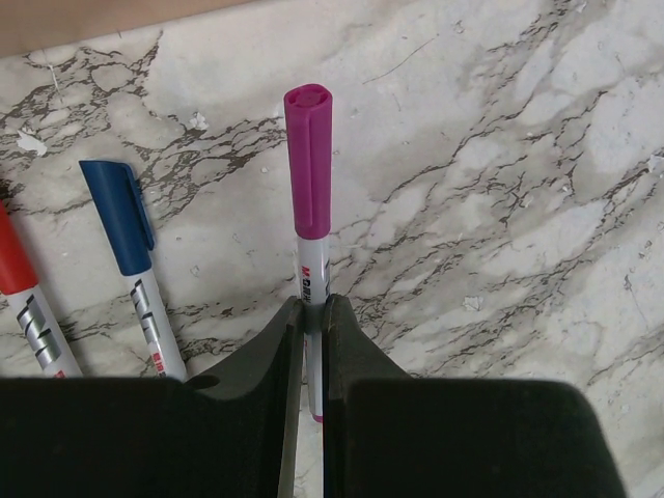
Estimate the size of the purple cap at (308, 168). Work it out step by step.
Actual size ≈ 4.2 cm
Endpoints: (308, 84), (308, 239)
Size in pixels = 239 − 84 = 155 px
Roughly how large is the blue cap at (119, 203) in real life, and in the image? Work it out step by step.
Actual size ≈ 4.0 cm
Endpoints: (103, 161), (145, 270)
Size in pixels = √((145 − 103)² + (270 − 161)²) = 117 px
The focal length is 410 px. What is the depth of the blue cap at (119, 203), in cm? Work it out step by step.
Depth = focal length × actual size ÷ size in pixels = 410 × 4.0 ÷ 117 = 14.0 cm
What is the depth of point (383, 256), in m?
0.181
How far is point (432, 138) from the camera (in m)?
0.174
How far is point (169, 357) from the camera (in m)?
0.157
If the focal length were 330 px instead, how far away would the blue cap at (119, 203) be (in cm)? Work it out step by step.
Depth = focal length × actual size ÷ size in pixels = 330 × 4.0 ÷ 117 = 11.3 cm
